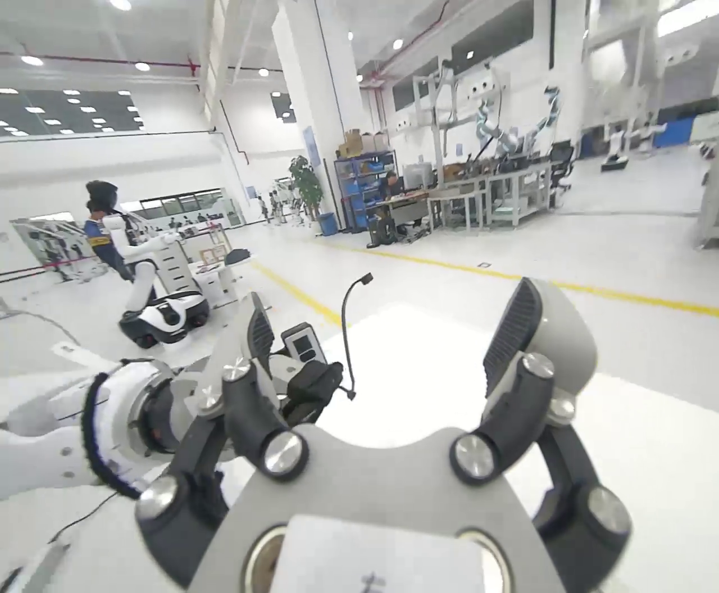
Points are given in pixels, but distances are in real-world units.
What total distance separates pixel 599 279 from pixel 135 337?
13.548 ft

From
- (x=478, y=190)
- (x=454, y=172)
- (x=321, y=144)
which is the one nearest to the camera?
(x=478, y=190)

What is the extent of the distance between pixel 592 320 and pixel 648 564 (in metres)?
1.811

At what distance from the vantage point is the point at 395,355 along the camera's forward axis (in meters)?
0.644

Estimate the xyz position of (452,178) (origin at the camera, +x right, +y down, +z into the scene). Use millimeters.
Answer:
(1256, -1748, 4390)

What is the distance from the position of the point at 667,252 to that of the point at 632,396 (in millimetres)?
2863

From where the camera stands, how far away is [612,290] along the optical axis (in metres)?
1.934

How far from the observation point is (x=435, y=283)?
2601mm

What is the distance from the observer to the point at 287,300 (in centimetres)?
288.1

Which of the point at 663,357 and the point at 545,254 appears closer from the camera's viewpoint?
the point at 663,357

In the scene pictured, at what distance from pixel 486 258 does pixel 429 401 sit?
9.102ft

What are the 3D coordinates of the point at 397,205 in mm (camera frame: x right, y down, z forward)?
(291, -1247, 4320)

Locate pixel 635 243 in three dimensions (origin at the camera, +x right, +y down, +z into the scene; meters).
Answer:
(2.573, -0.341, 2.540)

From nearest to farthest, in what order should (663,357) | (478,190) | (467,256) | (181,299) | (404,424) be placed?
(404,424) → (663,357) → (181,299) → (467,256) → (478,190)

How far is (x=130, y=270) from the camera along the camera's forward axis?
2313 millimetres

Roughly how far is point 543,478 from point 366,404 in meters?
0.308

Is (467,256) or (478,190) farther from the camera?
(478,190)

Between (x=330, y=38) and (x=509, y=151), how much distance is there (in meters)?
4.474

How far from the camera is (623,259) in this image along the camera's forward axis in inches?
90.83

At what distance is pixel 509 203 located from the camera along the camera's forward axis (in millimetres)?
3925

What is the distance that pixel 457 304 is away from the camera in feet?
7.102

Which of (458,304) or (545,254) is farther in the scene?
(545,254)

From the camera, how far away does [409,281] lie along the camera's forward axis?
2772 mm
